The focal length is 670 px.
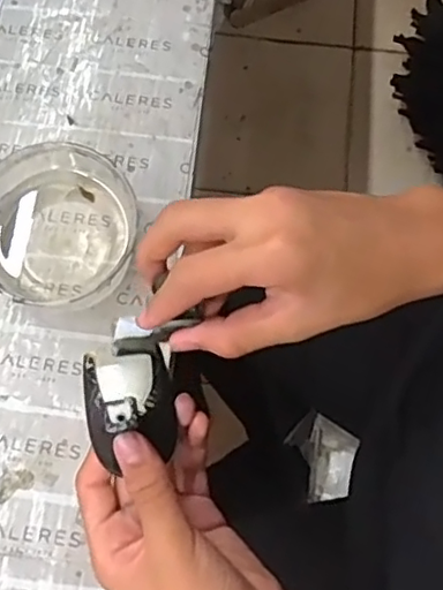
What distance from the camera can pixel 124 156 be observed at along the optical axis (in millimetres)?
538

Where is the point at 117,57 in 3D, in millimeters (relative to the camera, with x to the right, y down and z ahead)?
(-91, -208, 560)

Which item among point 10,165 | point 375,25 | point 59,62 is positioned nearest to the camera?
point 10,165

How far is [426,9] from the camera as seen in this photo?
58.99 inches

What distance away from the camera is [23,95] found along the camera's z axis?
21.58 inches

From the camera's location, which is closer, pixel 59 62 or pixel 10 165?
pixel 10 165

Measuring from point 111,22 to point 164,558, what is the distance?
17.13 inches

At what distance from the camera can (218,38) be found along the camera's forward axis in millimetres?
1540

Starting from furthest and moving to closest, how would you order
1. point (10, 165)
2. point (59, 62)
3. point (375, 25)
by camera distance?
point (375, 25) → point (59, 62) → point (10, 165)

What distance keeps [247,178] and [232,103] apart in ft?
0.626

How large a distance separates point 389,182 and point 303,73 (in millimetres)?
329

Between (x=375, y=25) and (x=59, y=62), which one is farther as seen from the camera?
(x=375, y=25)

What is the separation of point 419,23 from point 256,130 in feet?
1.432

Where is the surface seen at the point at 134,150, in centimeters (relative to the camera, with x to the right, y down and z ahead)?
(-7.2, -12.0, 53.9)

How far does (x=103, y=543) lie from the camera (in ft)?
1.212

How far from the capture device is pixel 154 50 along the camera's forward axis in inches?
22.12

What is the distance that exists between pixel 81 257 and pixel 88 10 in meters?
0.232

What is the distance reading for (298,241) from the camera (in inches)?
11.57

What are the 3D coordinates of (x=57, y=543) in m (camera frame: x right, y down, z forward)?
(-0.111, 0.163, 0.471)

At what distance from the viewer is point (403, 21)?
1.524 m

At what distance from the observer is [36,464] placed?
1.582ft

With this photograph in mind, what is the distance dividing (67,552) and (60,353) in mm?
132
